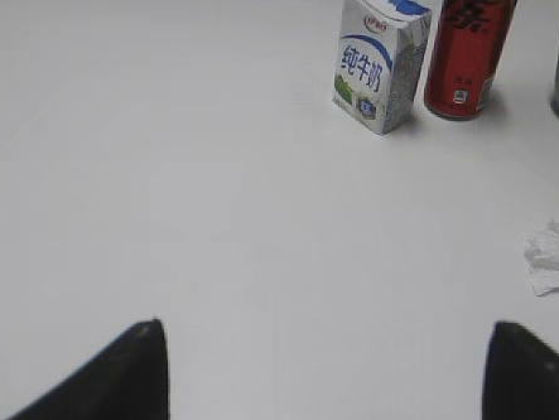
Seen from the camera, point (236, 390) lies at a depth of 35.5 centimeters.
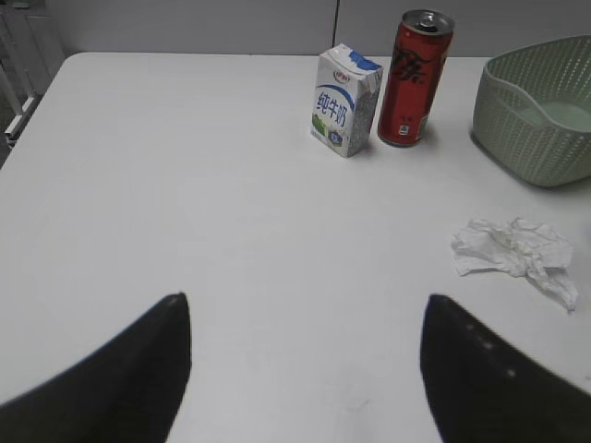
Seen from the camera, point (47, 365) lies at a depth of 33.4 centimeters.
